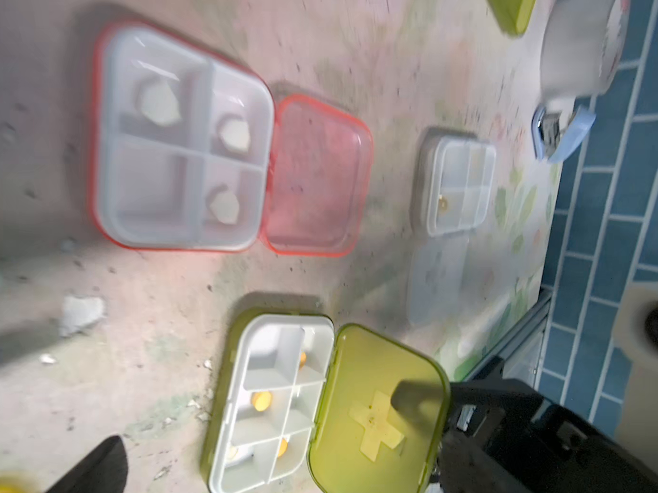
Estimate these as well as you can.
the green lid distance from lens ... 17.5 cm.
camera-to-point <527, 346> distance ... 56.6 cm.
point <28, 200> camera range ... 9.2 cm.
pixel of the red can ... Red can not found.
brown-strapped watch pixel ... Not in the image.
